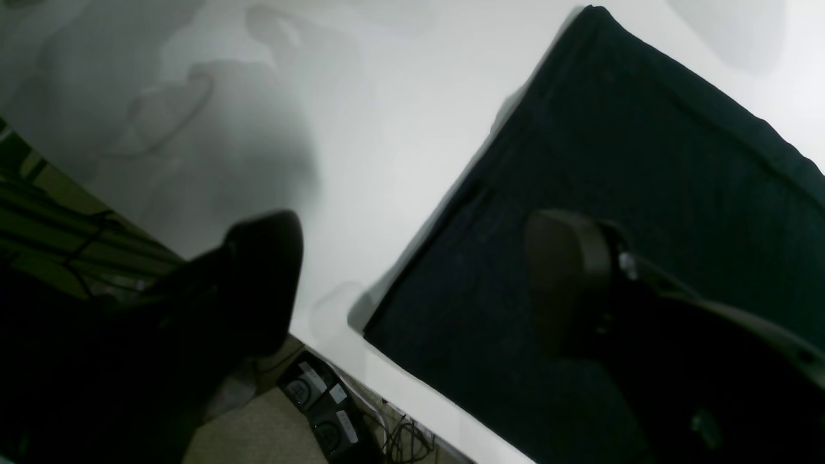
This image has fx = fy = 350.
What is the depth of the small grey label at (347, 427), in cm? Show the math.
True span ≈ 7.9 cm
Edge pixels: (339, 410), (355, 442)
Span in the image = √((355 − 339)² + (442 − 410)²) = 36 px
Distance from the camera = focal length × true span / span in the image = 350 × 7.9 / 36 = 76.8 cm
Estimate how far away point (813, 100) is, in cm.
30.2
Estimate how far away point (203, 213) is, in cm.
23.7
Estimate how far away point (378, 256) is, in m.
0.238
